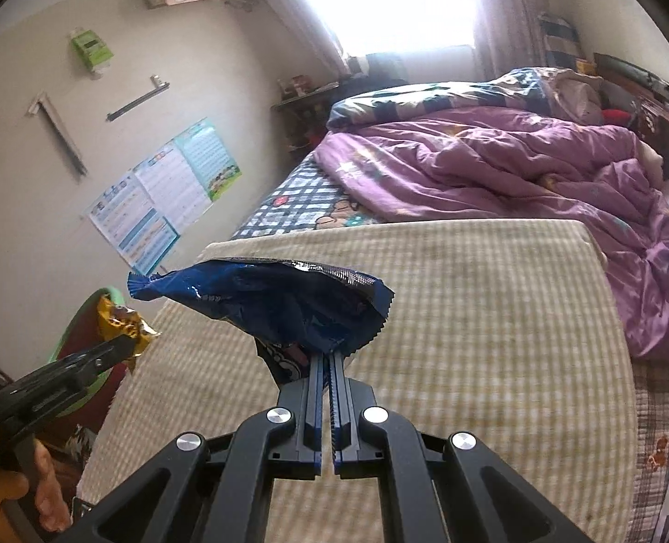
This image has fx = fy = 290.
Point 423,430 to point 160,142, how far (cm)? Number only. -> 200.8
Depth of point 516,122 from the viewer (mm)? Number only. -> 1005
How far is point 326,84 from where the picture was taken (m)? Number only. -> 2.440
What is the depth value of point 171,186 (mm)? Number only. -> 1594
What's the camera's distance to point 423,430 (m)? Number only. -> 0.165
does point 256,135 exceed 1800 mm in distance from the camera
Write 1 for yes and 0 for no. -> 1
